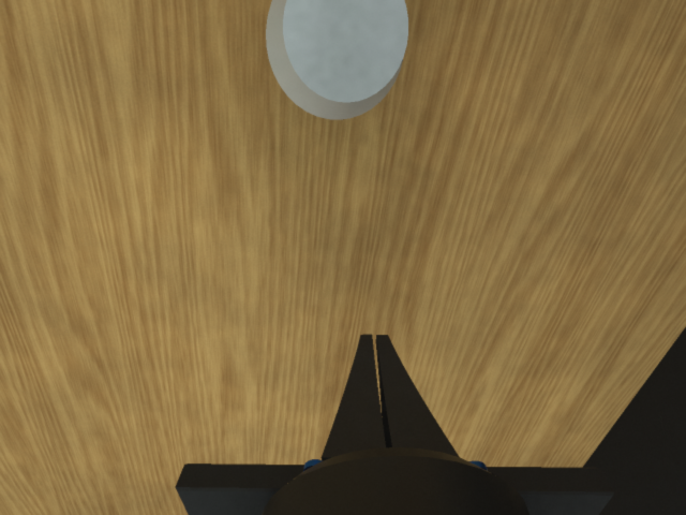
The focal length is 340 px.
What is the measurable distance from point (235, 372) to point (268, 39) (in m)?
0.218

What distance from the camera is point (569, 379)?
0.288 m

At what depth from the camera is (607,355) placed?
0.916ft

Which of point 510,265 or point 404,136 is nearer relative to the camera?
point 404,136

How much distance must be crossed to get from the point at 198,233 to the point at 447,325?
0.181 metres

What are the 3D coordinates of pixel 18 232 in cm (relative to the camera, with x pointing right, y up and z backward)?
(-17.9, 1.4, -18.5)

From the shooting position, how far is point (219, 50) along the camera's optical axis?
15.6cm

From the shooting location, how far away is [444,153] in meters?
0.188

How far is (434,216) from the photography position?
205 millimetres

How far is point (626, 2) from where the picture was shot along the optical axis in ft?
0.534

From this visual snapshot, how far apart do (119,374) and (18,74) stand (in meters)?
0.187

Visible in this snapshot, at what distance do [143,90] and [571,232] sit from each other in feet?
0.854

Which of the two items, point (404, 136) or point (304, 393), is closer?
point (404, 136)

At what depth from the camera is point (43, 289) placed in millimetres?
202

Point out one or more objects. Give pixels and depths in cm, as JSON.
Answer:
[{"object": "bottle", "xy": [337, 53], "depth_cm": 8.2}]

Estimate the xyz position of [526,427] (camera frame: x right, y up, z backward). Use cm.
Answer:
(17.2, -15.9, -31.4)

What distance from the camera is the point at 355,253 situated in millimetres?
212

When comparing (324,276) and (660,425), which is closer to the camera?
(324,276)
